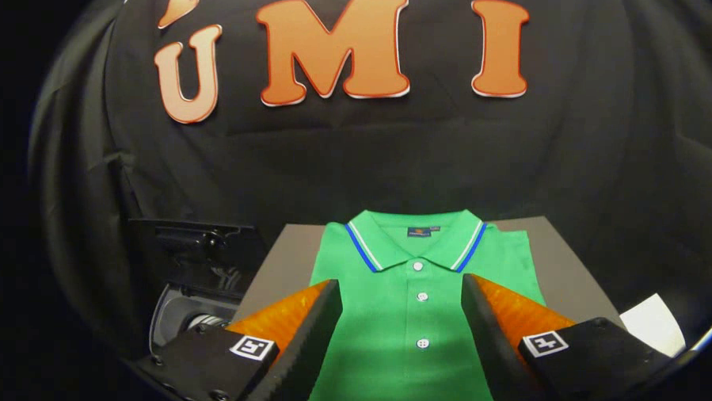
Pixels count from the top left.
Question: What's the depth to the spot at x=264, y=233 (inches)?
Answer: 35.1 inches

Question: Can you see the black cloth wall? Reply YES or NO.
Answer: YES

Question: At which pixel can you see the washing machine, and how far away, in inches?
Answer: not found

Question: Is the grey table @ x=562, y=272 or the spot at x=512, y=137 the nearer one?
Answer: the grey table @ x=562, y=272

